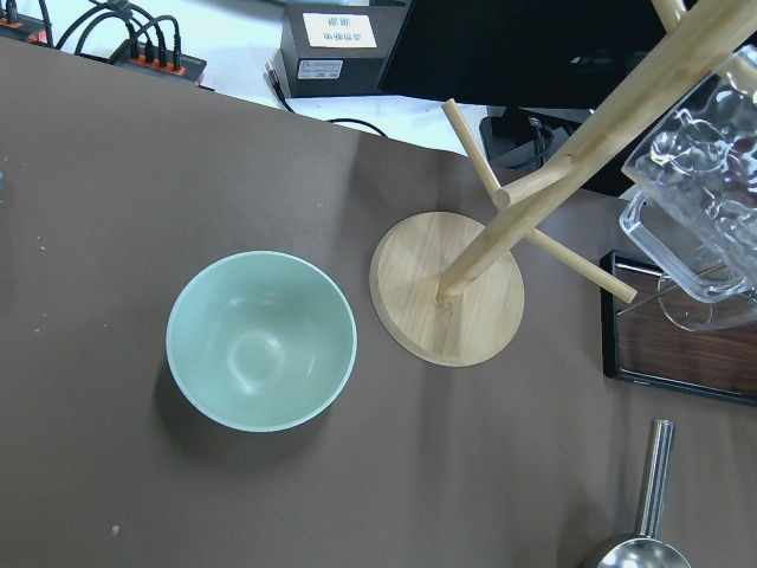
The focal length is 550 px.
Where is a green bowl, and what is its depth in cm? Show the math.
Position in the image: (261, 337)
Edges: (196, 276), (326, 406)
Span in the image = √((326 - 196)² + (406 - 276)²) = 184 px
Physical span ≈ 13.2 cm
Depth = focal length × physical span / span in the image = 550 × 13.2 / 184 = 39.5 cm
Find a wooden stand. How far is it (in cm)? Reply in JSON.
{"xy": [445, 275], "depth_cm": 48.2}
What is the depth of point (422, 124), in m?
0.705
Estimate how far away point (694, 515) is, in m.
0.489
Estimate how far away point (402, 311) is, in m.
0.477
